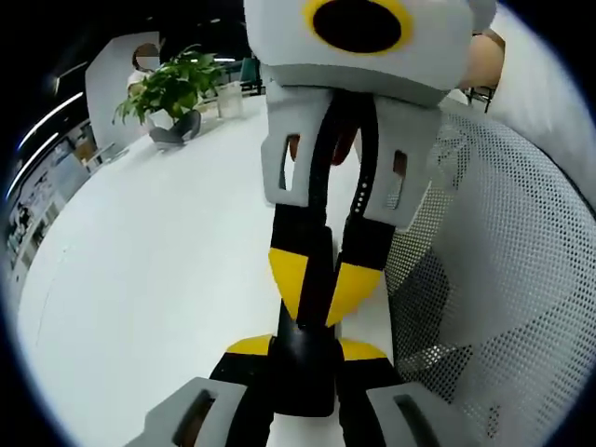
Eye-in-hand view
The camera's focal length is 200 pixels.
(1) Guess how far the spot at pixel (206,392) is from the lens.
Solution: 4.8 cm, roughly.
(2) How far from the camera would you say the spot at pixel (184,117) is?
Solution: About 40.9 cm.
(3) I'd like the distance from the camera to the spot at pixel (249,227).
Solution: Roughly 20.7 cm from the viewpoint.
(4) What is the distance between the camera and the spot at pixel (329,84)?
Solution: Its depth is about 7.0 cm.
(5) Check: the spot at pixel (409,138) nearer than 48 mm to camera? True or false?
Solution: False.
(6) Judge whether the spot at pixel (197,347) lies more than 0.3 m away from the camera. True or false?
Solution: False.
